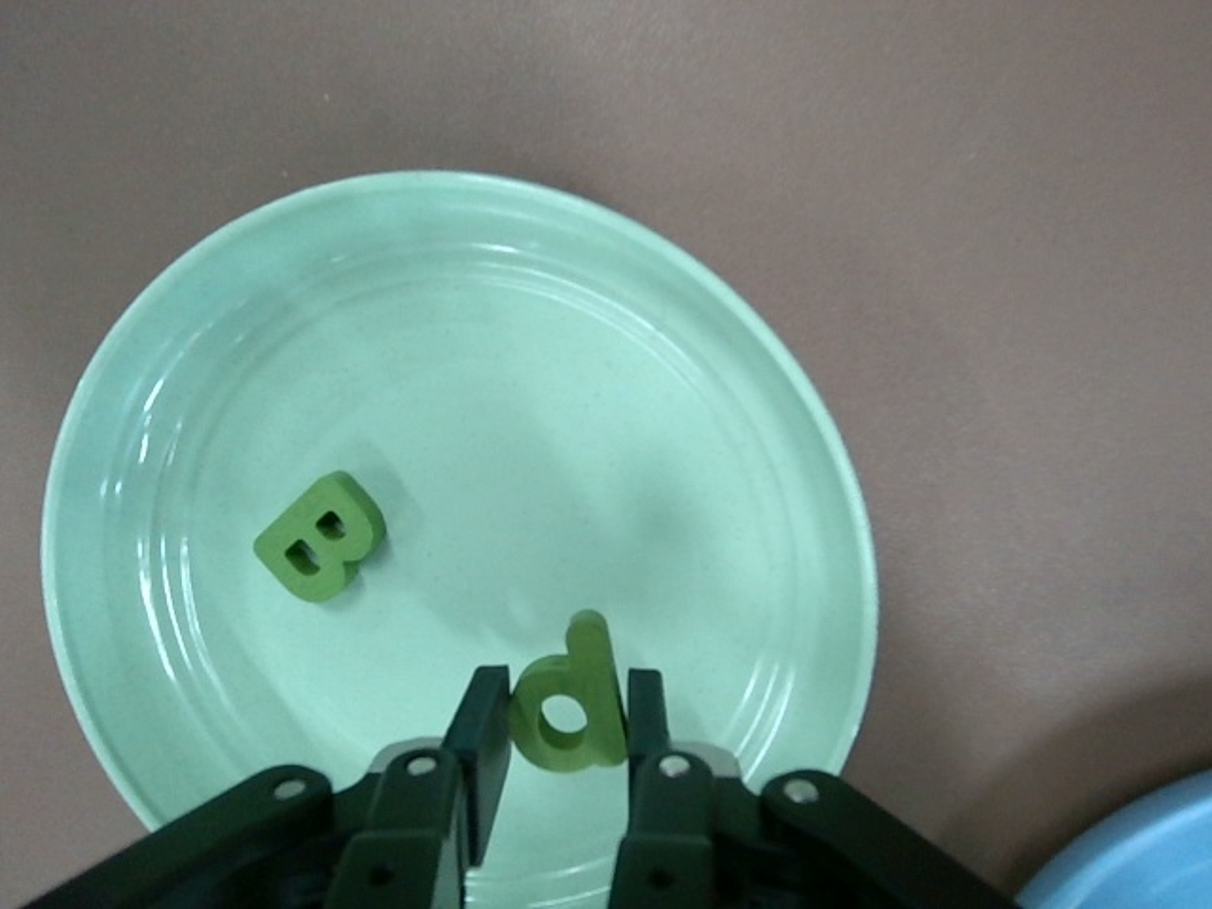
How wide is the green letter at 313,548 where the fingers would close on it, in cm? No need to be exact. 3 centimetres
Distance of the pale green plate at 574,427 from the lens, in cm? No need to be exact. 18 centimetres
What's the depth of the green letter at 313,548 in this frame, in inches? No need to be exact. 7 inches
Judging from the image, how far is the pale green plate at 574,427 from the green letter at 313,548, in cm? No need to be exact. 7 centimetres
